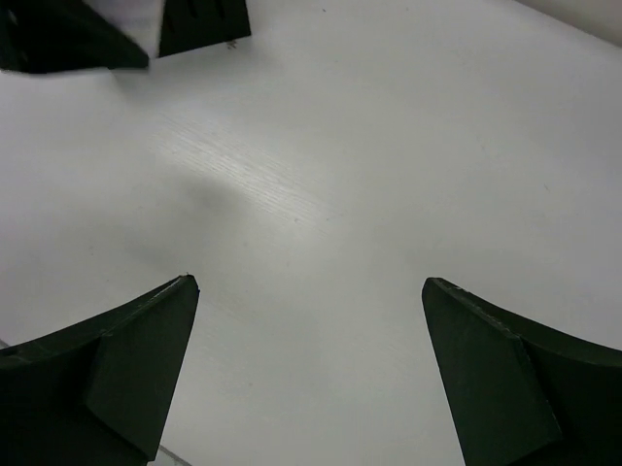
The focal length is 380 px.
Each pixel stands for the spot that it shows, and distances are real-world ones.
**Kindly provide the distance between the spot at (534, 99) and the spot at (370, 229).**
0.278 metres.

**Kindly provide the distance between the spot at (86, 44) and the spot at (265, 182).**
0.235 metres.

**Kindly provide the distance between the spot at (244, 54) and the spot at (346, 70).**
0.134 metres.

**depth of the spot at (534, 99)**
0.483 metres.

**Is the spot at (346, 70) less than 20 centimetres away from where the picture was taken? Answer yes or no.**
No.

